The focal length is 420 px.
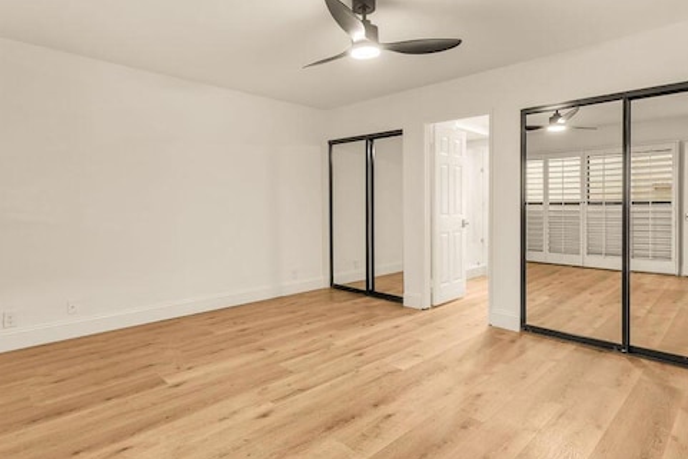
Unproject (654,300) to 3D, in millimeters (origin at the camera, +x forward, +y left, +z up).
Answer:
(3574, -2579, -585)

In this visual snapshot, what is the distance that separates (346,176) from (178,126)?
7.78 ft

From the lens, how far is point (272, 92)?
507 cm

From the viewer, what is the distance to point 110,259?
410cm

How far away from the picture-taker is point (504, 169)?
13.7 feet

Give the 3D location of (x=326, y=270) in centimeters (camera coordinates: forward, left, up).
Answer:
(617, 26, -60)

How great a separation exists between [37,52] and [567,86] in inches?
188

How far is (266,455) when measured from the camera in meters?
2.14

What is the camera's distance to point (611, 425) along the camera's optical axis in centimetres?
245

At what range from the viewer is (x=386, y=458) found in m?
2.12

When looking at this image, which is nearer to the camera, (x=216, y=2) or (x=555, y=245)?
(x=216, y=2)

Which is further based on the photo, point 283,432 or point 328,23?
point 328,23

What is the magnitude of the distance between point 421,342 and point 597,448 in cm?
170

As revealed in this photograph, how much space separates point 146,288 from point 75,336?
0.76 meters

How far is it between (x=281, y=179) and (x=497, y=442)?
161 inches

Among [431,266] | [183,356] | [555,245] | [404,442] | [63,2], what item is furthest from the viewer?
[431,266]

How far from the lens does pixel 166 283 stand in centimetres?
451

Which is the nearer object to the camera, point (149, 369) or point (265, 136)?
point (149, 369)

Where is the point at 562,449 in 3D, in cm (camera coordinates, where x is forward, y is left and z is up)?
(222, -111, -112)

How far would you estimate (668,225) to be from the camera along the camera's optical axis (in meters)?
3.45

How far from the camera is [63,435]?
2.31 m

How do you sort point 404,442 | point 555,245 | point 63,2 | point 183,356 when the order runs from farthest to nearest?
1. point 555,245
2. point 183,356
3. point 63,2
4. point 404,442

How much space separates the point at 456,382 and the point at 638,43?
3.06 meters
